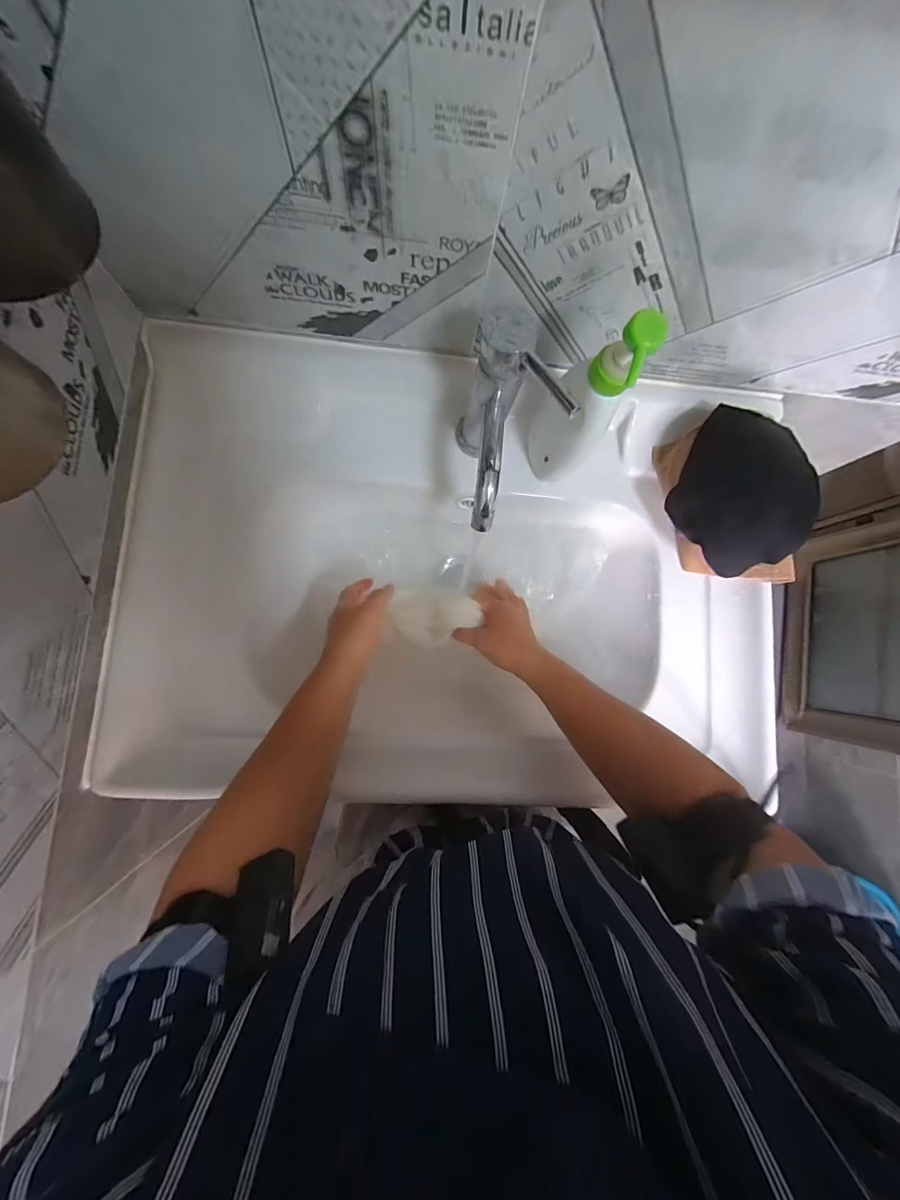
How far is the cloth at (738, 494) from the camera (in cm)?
45.3
